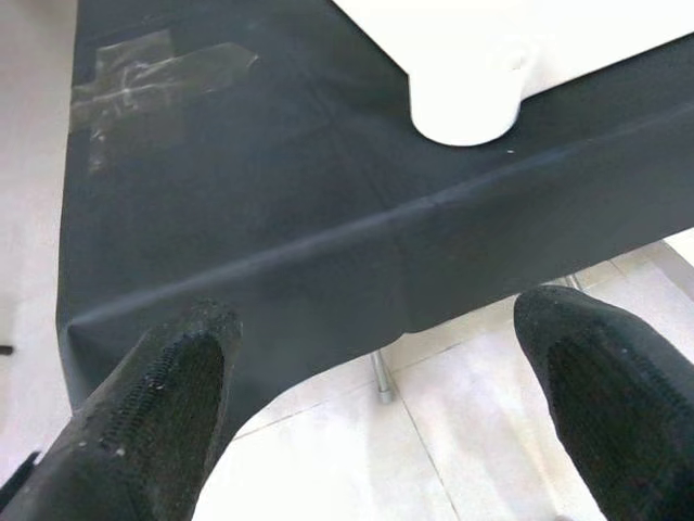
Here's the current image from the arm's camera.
Q1. Can you tell me which is farther away, the spot at pixel (264, 228) or the spot at pixel (313, 437)? Answer in a sentence.
A1. Out of the spot at pixel (264, 228) and the spot at pixel (313, 437), the one further from the camera is the spot at pixel (313, 437).

Q2. In this photo, does the spot at pixel (252, 24) lie less than 40 in from the point the shot was taken from?
A2. Yes.

Q3. I need to know if the spot at pixel (629, 498) is closer than 6 in to the camera.
A3. Yes.

Q4. What distance is the spot at pixel (455, 486) from the camera at? A rough figure will do. Answer in a sentence.
A4. The photo places the spot at pixel (455, 486) at a depth of 30 in.

